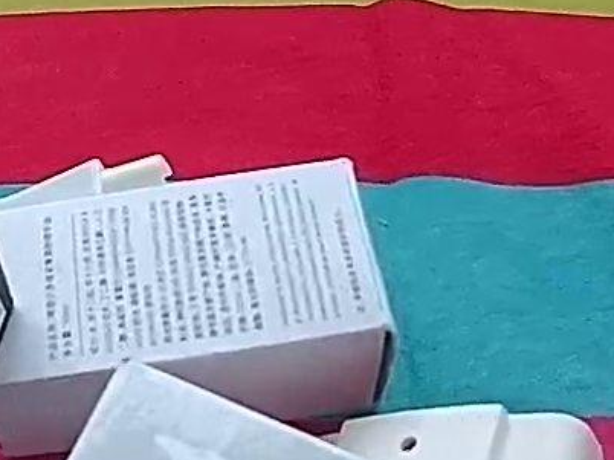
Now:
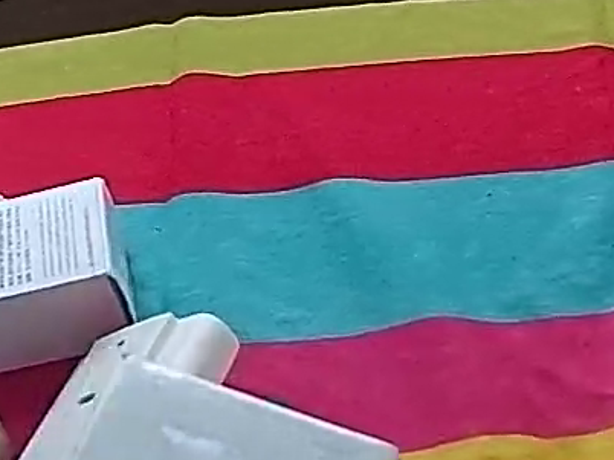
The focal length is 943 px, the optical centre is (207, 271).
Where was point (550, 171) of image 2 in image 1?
out of view
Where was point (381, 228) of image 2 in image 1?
out of view
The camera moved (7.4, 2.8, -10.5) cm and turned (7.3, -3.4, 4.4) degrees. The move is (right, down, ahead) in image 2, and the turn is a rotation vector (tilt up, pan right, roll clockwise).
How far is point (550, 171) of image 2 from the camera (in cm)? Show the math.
Same point in image 1: out of view, so can't triangulate
Depth ≈ 31.9 cm
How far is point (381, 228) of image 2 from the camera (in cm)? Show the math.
Same point in image 1: out of view, so can't triangulate
Depth ≈ 31.3 cm
